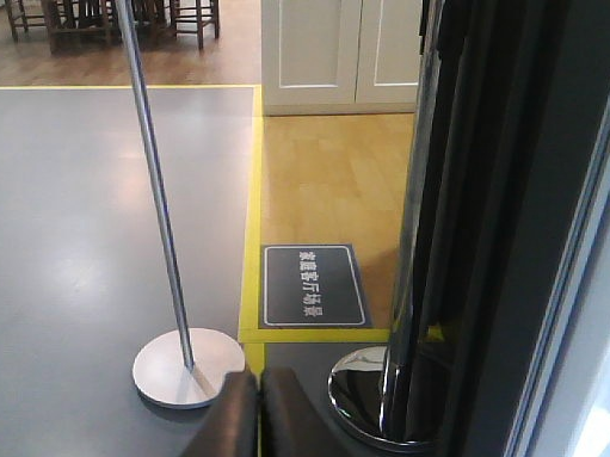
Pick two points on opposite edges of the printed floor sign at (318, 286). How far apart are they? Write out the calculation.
True span ~ 29.0 cm
Edges: (263, 286), (359, 286)
Span in pixels = 359 - 263 = 96 px
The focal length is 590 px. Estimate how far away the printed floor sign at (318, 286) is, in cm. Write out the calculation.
Depth = focal length * true span / span in pixels = 590 * 29.0 / 96 = 178.2 cm
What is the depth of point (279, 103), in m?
3.141
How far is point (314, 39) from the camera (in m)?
2.986
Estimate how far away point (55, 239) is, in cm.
208.8
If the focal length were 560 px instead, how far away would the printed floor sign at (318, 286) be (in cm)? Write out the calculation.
Depth = focal length * true span / span in pixels = 560 * 29.0 / 96 = 169.2 cm
